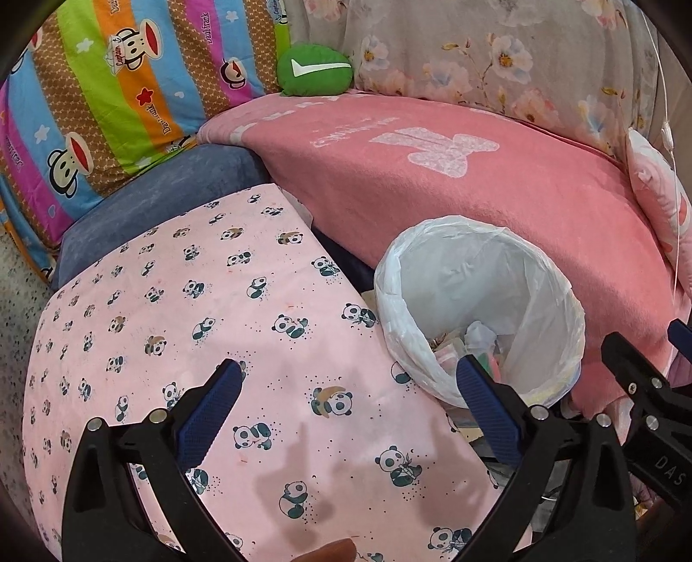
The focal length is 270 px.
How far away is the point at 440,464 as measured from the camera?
163mm

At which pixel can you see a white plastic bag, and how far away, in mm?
[480,277], 378 mm

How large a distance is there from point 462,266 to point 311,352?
26.4 centimetres

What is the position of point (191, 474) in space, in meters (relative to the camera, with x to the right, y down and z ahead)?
(-0.138, 0.173, 0.158)

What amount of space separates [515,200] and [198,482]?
524 millimetres

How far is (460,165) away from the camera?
405 millimetres

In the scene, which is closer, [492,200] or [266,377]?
[266,377]

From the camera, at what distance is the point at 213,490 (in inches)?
5.95

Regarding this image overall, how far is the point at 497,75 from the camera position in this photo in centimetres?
59.7

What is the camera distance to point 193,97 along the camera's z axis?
0.724 m

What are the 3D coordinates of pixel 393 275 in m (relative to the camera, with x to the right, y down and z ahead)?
(0.048, -0.006, 0.271)

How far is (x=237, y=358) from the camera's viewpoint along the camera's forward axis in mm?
241

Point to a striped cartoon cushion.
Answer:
[108, 87]

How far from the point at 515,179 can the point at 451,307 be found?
26.2cm

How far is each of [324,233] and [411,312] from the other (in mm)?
332

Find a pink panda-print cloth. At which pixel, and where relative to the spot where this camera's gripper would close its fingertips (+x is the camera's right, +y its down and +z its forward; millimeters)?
[208,329], offset (-155, 19, 136)

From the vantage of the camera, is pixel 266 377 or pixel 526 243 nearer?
pixel 266 377

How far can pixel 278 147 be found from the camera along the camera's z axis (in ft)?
1.941

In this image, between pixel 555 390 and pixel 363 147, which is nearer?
pixel 555 390

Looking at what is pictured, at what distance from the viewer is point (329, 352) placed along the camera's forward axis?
242mm
